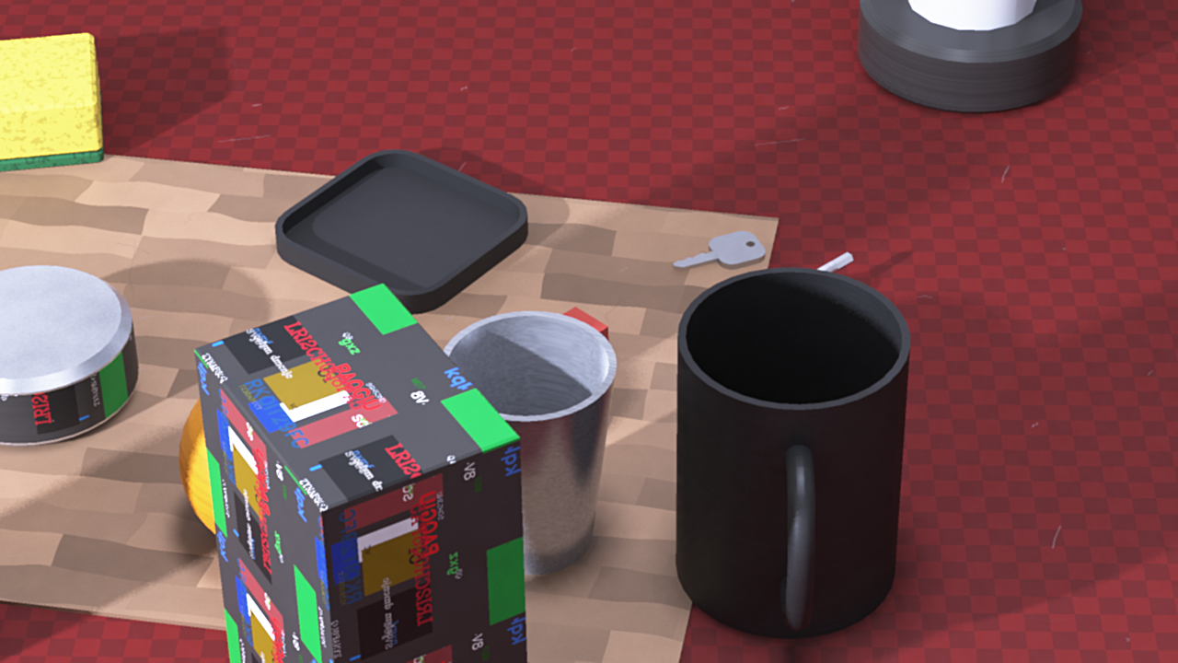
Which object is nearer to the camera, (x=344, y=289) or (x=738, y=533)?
(x=738, y=533)

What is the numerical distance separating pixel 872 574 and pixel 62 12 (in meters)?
0.577

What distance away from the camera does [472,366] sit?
3.819 ft

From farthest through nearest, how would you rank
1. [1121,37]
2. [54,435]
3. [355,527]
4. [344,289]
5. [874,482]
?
1. [1121,37]
2. [344,289]
3. [54,435]
4. [874,482]
5. [355,527]

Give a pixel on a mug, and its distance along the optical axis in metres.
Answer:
(790, 471), 1.074 metres

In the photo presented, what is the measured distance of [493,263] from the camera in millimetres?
1331

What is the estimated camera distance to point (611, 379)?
113.2 centimetres

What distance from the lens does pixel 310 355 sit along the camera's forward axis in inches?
39.64

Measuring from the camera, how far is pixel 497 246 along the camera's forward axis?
4.358ft

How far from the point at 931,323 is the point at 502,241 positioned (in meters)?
0.191

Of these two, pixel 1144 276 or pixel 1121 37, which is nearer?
pixel 1144 276

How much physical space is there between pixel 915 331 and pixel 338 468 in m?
0.402

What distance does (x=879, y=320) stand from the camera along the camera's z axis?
1.131 meters

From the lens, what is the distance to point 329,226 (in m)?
1.353

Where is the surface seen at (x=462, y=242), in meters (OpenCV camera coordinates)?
(-0.056, -0.039, 1.342)

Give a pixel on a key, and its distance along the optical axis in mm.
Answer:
[728,252], 1334 mm

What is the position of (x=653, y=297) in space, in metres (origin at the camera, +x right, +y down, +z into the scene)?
(0.028, -0.015, 1.313)

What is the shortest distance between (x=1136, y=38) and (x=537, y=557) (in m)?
0.482

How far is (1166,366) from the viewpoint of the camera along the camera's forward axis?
50.17 inches
